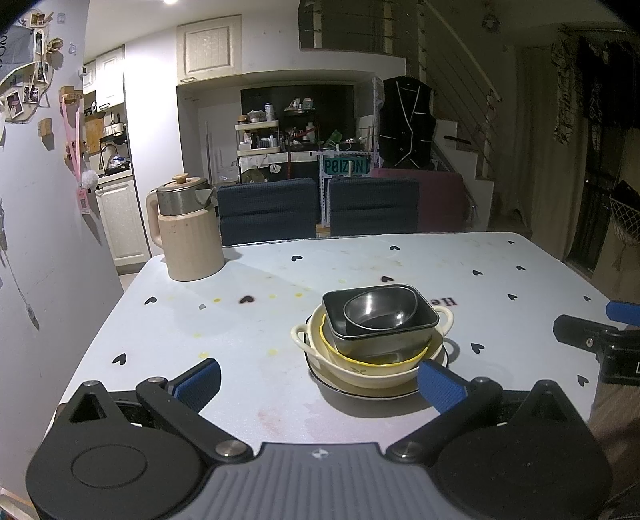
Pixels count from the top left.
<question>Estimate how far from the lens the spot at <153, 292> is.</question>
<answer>58.3 cm</answer>
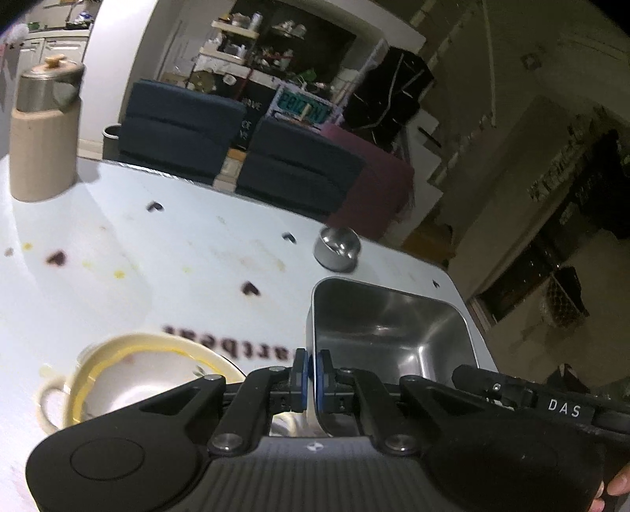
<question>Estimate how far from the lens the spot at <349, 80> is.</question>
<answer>158.5 cm</answer>
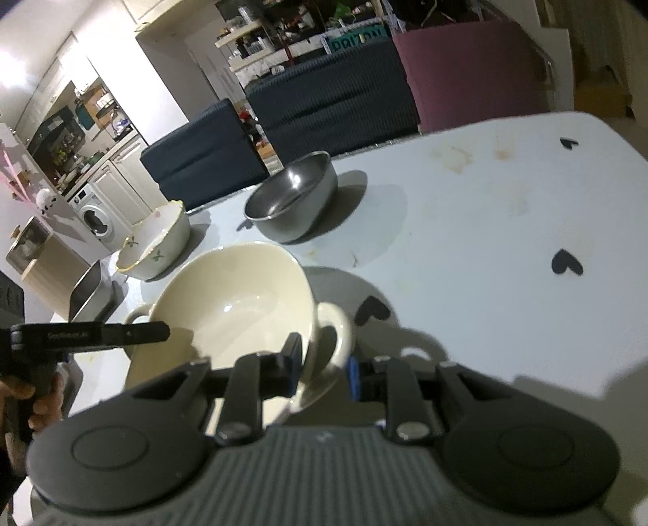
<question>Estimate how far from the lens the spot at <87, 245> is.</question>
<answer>99.5 cm</answer>
